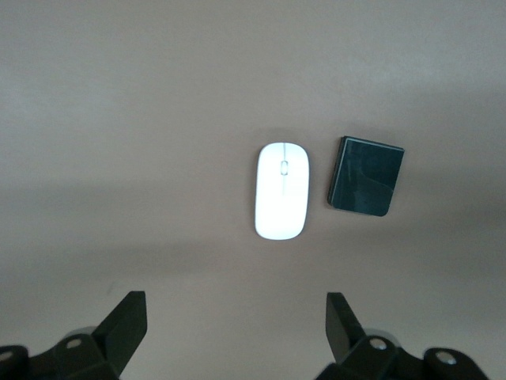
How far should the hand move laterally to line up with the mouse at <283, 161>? Close to 1.6 inches right.
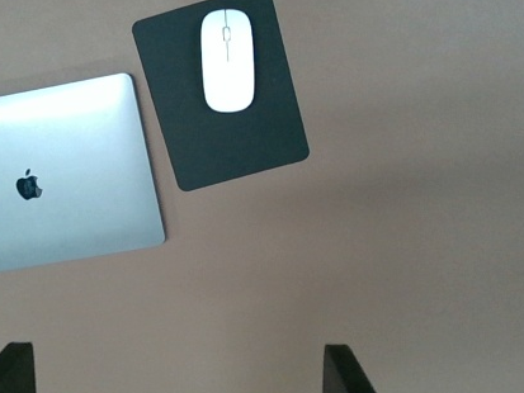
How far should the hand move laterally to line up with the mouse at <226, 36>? Close to 1.1 inches right.
